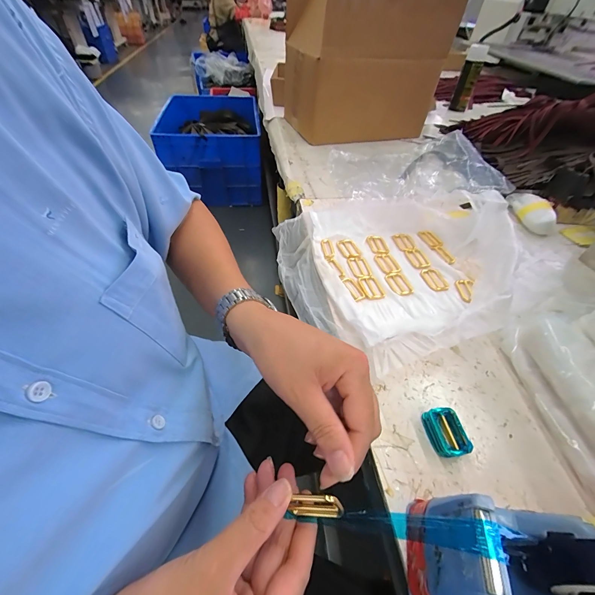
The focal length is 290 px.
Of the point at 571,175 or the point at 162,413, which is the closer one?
the point at 162,413

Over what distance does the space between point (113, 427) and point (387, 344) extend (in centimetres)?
27.6

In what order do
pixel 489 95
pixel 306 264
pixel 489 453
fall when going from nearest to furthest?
pixel 489 453
pixel 306 264
pixel 489 95

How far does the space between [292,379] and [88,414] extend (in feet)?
0.435

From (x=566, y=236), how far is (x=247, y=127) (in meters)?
2.123

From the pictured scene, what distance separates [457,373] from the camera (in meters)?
0.353

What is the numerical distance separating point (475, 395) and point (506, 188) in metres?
0.481

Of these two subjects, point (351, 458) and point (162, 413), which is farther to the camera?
point (162, 413)

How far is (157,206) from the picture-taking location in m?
0.301

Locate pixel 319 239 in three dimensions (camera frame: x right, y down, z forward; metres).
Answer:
(0.038, -0.099, 0.501)

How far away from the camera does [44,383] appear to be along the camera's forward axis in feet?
0.529

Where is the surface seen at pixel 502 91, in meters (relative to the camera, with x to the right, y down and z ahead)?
(0.877, -0.878, 1.249)

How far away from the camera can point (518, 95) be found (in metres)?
1.205

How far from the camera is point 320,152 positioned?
777 millimetres

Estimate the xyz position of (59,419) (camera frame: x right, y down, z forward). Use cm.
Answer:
(-13.7, 7.0, 16.8)

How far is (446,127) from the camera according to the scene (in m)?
0.982

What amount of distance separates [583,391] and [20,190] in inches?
18.14

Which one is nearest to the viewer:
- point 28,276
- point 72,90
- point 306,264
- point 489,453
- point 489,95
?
point 28,276

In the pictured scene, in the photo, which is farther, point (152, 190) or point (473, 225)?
point (473, 225)

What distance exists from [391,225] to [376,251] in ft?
0.227

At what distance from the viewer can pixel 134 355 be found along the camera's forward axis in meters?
0.210

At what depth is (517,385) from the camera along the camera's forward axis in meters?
0.345

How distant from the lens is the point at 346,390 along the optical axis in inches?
8.76
